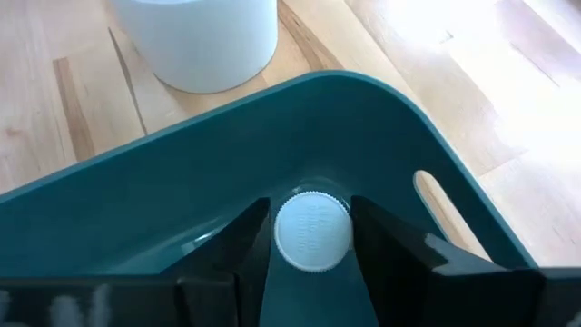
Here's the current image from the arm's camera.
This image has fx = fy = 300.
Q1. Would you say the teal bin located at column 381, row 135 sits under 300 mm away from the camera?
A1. Yep

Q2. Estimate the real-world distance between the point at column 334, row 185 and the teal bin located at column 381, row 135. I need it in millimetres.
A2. 53

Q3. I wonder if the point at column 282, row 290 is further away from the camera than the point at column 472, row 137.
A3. Nope

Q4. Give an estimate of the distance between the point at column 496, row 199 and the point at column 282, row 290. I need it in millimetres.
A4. 134

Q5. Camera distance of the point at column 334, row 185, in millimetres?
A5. 167

